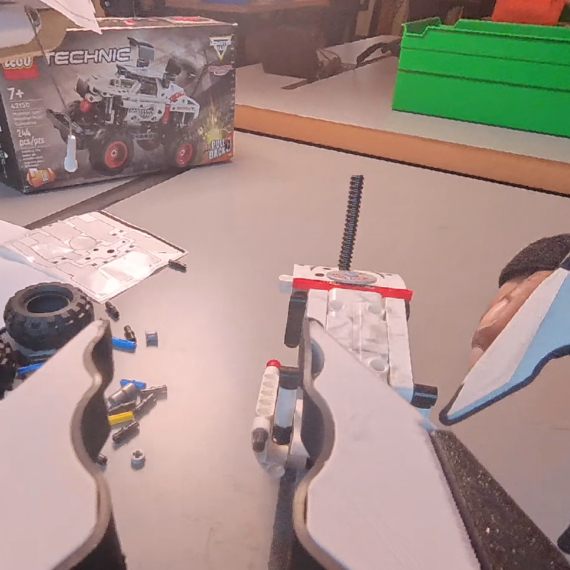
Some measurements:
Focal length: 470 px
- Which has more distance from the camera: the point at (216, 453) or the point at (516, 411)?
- The point at (516, 411).
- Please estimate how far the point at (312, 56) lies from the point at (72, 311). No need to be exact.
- 35 in.
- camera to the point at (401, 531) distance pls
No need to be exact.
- 3 in.
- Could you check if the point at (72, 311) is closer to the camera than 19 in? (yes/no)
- Yes.
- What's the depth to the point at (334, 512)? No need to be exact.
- 3 in.
